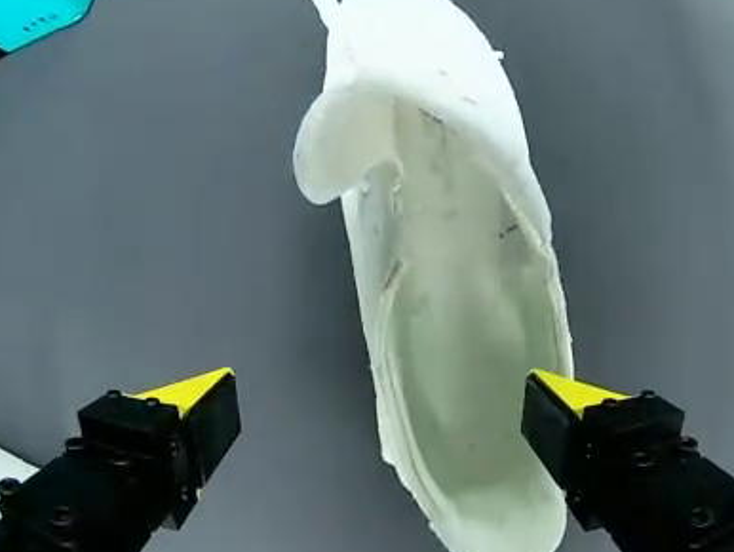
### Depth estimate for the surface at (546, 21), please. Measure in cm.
Looks like 22.0 cm.

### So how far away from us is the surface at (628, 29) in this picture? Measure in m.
Close to 0.215 m.

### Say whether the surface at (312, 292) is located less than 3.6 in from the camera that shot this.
No

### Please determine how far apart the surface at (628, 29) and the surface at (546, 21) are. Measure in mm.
Estimated: 75 mm.

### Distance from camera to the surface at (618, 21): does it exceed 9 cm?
Yes

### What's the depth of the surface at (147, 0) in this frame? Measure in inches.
Approximately 9.4 in.

